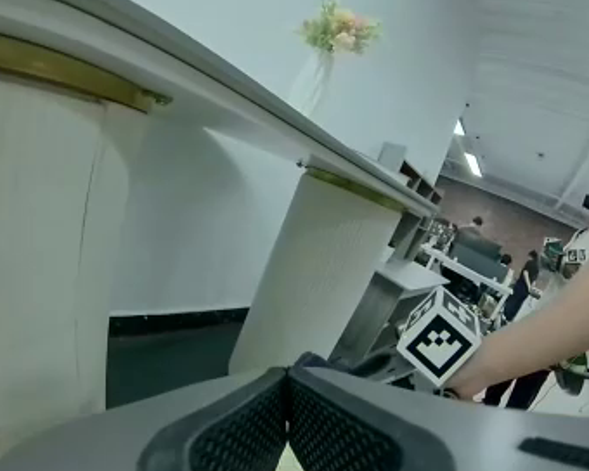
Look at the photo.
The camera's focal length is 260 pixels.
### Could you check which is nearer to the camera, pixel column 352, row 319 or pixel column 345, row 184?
pixel column 345, row 184

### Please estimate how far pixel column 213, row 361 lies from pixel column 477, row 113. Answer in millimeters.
4351 mm

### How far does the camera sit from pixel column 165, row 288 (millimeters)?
815 mm

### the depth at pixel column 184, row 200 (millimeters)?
741 mm

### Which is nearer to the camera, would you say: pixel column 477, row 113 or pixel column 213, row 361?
pixel column 213, row 361

